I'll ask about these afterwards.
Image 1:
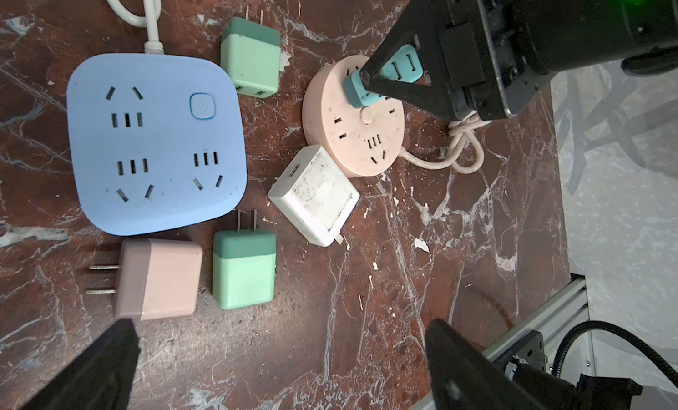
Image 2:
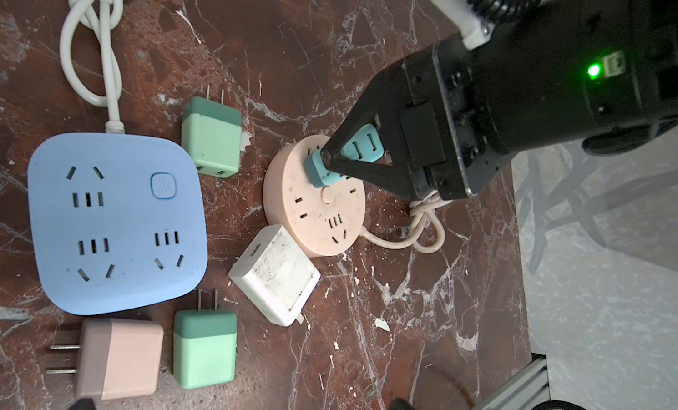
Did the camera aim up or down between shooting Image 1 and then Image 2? up
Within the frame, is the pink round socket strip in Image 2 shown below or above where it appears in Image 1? below
